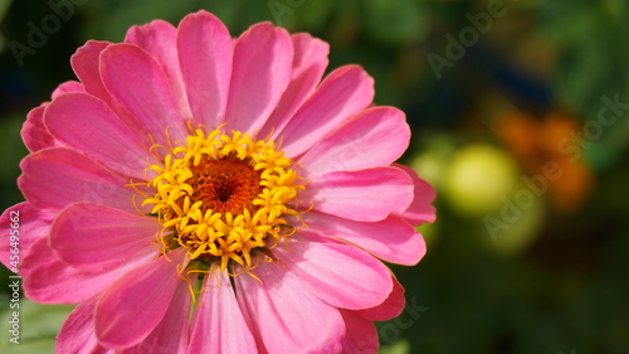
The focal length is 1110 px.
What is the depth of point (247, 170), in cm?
22.8
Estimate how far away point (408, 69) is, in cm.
38.7
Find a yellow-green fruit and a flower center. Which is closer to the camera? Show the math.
Yellow-green fruit: at (479, 179), depth ≈ 33.3 cm
Flower center: at (224, 198), depth ≈ 22.3 cm
Compare the depths: 22.3 < 33.3
Closer to the camera: flower center
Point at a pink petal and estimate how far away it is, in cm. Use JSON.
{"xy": [64, 276], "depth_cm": 19.8}
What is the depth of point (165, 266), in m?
0.21
